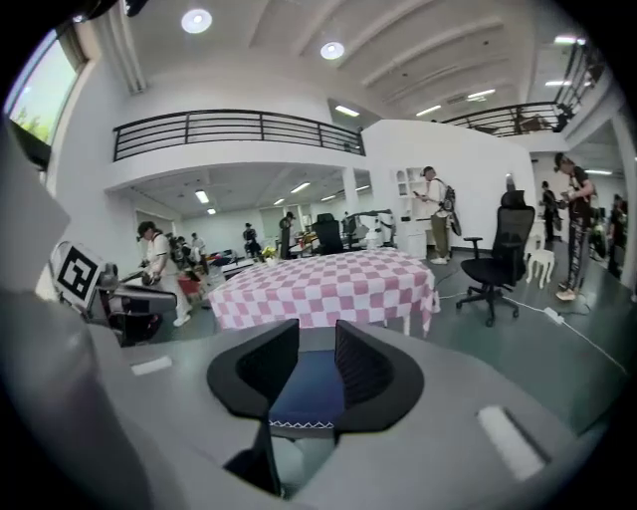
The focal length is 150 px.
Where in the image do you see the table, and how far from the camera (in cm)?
(333, 283), 65.5 cm

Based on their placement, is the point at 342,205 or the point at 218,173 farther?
the point at 342,205

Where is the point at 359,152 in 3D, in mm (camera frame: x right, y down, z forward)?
(1112, -2656, 3563)

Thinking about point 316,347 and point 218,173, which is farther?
point 218,173

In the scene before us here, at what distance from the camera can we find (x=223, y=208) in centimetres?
447.0

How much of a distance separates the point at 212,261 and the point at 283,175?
12.405 feet

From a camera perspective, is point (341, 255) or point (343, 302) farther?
point (341, 255)

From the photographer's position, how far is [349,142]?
3.33 m

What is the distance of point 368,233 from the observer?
101.8 centimetres

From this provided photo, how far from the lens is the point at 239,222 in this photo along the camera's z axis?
198.33 inches

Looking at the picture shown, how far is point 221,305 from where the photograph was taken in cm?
73.7

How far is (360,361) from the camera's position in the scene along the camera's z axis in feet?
0.24

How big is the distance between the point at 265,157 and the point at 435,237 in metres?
3.30

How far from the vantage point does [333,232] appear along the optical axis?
253.8 cm

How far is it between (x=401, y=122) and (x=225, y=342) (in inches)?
160.28

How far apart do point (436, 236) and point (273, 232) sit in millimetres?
4599

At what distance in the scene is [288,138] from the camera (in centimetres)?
259.5

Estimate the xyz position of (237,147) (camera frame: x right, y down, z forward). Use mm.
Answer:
(-1390, -1746, 2055)
